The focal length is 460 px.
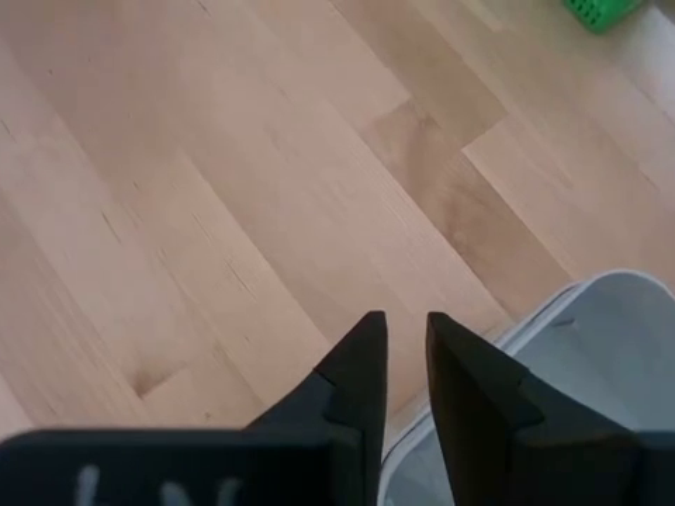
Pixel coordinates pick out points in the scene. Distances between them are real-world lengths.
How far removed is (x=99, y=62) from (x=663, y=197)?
1.232 feet

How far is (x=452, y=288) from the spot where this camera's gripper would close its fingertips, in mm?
160

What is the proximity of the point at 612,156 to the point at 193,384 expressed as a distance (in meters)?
0.296

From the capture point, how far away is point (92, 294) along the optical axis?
25.0cm

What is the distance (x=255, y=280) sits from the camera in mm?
258

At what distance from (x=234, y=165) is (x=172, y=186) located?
3.7 cm

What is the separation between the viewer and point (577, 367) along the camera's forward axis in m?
0.243

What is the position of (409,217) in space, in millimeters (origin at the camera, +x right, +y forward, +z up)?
(44, 272, 22)

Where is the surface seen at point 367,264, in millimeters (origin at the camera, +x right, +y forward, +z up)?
(18, 263, -7)

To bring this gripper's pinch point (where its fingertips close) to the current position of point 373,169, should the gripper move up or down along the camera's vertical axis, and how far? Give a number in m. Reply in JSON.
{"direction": "up", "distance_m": 0.070}

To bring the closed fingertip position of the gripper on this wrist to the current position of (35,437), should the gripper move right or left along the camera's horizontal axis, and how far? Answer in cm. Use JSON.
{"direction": "left", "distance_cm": 4.1}

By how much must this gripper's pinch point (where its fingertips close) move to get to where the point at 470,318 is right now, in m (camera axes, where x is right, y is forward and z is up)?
(0.058, 0.149, -0.019)

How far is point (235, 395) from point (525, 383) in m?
0.201

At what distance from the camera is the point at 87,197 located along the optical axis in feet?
0.869

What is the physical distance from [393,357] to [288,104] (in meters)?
0.168

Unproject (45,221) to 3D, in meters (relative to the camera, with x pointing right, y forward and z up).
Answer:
(-0.158, 0.258, 0.017)

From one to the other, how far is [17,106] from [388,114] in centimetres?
22.2

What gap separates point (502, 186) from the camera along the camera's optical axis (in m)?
0.280

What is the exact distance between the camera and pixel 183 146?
0.918 ft

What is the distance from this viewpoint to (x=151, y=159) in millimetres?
276

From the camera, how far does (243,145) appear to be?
0.921 ft

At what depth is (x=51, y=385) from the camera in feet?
0.778
